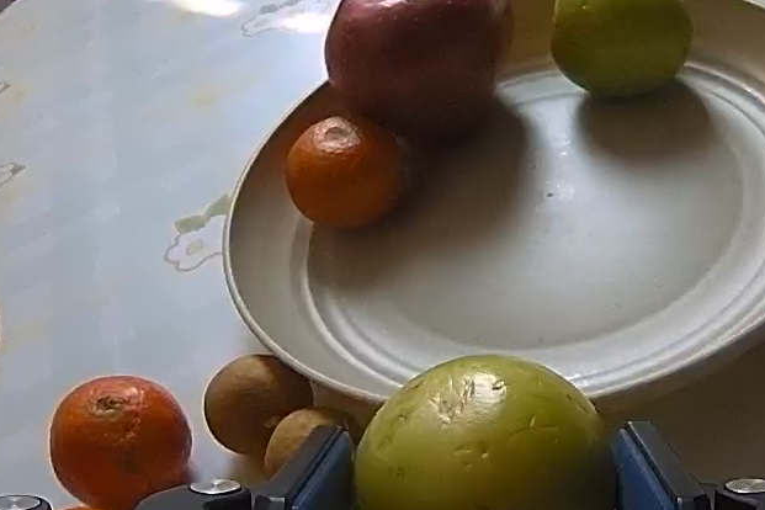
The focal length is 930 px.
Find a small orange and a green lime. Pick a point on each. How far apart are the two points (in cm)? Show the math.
Small orange: pixel (344, 166), depth ≈ 28.4 cm
Green lime: pixel (619, 16), depth ≈ 29.3 cm
Gap across the image ≈ 10.0 cm
Depth gap = 29.3 - 28.4 = 0.9 cm
Straight-line distance = sqrt(gap across the image^2 + depth gap^2) = sqrt(10.0^2 + 0.9^2) = 10.0 cm
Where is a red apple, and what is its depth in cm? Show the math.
Position in the image: (419, 33)
Edges: (330, 23), (498, 60)
Span in pixels = sqrt((498 - 330)^2 + (60 - 23)^2) = 172 px
Physical span ≈ 5.7 cm
Distance = focal length * physical span / span in pixels = 930 * 5.7 / 172 = 30.8 cm
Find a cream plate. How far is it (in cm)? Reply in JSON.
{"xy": [619, 244], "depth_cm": 26.5}
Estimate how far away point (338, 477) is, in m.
0.13
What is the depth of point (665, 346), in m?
0.23
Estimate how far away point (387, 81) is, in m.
0.29
